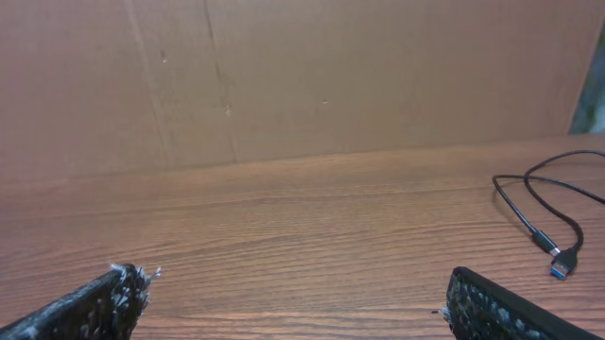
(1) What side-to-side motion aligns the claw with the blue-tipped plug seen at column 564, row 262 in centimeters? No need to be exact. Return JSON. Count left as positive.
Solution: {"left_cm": -26}
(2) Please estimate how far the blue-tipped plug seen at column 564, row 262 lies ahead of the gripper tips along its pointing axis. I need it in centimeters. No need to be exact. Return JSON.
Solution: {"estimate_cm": 17}
